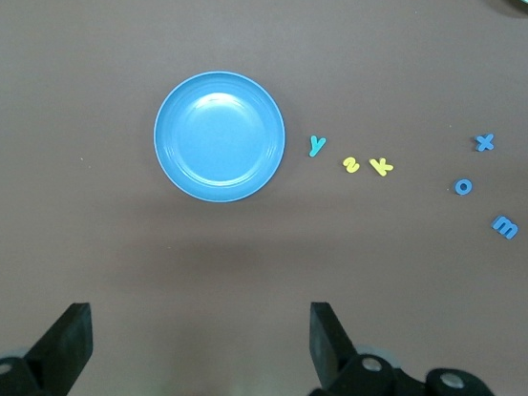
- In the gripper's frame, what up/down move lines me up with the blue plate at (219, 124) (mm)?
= 98 up
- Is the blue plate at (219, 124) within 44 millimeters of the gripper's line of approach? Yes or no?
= no
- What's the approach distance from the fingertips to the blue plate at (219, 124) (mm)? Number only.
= 417
